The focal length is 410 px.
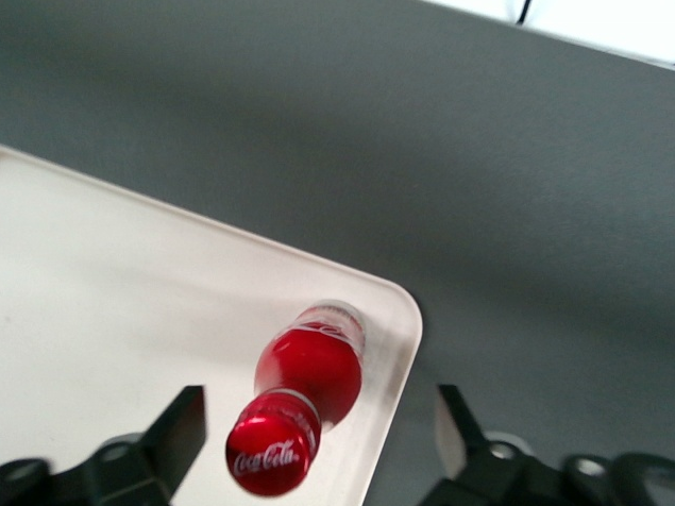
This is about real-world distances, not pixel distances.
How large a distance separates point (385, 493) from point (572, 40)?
1.256 ft

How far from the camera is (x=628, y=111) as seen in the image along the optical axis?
12.27 inches

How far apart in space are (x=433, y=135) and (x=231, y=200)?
0.167m

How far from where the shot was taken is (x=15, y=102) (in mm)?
337

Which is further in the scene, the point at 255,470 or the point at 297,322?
the point at 297,322

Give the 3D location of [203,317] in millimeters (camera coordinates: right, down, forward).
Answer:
(-106, 51, 325)

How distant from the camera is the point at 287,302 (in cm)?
32.2

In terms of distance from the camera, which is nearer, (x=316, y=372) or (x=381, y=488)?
(x=316, y=372)

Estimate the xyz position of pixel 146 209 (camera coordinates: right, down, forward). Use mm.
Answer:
(-154, -35, 329)

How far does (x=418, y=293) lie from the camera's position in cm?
31.8

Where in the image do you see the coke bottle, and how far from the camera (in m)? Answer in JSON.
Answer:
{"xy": [300, 398], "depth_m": 0.155}

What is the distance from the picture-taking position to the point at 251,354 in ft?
1.060

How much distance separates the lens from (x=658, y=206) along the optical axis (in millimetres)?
310

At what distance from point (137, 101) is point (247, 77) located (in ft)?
0.301

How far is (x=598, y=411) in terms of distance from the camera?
1.016 ft

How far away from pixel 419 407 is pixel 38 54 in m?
0.420

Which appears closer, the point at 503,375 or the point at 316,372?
the point at 316,372

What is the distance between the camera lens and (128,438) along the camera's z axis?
108 millimetres
